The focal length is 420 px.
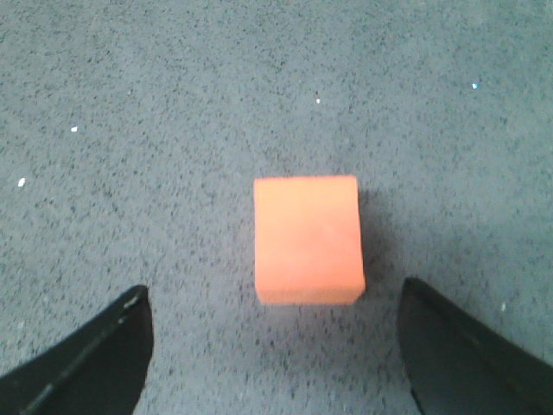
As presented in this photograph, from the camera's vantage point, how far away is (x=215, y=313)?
27.5 centimetres

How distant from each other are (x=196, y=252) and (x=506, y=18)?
1.049 feet

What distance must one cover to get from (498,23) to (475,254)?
205 mm

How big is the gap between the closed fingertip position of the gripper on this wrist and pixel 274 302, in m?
0.149

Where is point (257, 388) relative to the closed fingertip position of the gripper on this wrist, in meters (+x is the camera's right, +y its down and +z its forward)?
(-0.012, 0.083, 0.141)

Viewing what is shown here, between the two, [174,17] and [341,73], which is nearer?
[341,73]

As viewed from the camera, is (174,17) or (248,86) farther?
(174,17)

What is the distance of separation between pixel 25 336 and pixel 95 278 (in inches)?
2.11

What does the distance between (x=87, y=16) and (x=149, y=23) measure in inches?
2.23

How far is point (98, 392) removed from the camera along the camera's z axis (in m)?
0.082

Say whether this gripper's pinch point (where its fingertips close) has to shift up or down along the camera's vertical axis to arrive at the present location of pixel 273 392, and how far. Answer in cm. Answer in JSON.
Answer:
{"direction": "down", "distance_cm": 8.5}

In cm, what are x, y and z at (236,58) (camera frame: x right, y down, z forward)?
(-3.1, -11.5, 35.4)

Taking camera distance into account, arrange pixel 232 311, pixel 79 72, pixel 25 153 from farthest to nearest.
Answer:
pixel 79 72
pixel 25 153
pixel 232 311

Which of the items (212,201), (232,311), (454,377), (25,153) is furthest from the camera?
(25,153)

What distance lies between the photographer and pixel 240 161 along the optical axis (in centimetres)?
31.7

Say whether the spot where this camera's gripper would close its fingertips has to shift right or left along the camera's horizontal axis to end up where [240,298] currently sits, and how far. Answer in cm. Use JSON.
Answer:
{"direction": "left", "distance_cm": 2.5}

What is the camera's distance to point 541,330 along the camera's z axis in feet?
0.871

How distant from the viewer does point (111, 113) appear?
1.106 feet

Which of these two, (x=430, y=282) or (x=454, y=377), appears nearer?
(x=454, y=377)

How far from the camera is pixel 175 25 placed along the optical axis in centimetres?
37.0

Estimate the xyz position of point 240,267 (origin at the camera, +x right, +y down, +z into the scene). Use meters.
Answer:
(-0.022, 0.047, 0.287)

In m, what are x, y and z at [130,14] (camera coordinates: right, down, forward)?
(-0.125, -0.160, 0.376)

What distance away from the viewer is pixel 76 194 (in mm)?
311

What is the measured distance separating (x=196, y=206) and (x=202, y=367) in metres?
0.107

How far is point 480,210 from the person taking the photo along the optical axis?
0.973ft

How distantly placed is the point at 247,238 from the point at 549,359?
201mm

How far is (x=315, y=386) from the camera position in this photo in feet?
0.845
